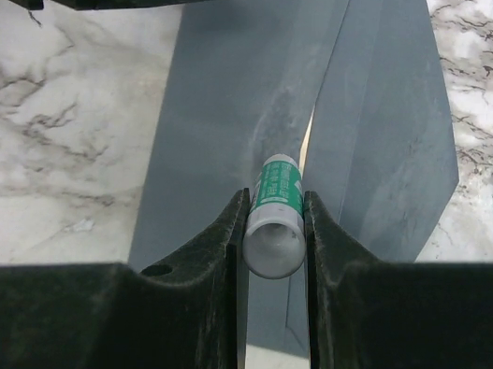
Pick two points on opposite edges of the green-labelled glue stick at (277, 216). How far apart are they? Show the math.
Actual span ≈ 1.8 cm
Endpoints: (248, 216), (302, 216)
Apparent span = 302 − 248 = 54 px
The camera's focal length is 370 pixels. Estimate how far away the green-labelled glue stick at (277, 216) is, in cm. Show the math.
Distance = focal length × actual span ÷ apparent span = 370 × 1.8 ÷ 54 = 12.3 cm
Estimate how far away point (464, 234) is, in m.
0.197
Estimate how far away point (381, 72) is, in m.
0.204
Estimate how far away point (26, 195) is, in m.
0.212
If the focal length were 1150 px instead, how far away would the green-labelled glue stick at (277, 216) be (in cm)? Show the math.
Distance = focal length × actual span ÷ apparent span = 1150 × 1.8 ÷ 54 = 38.3 cm
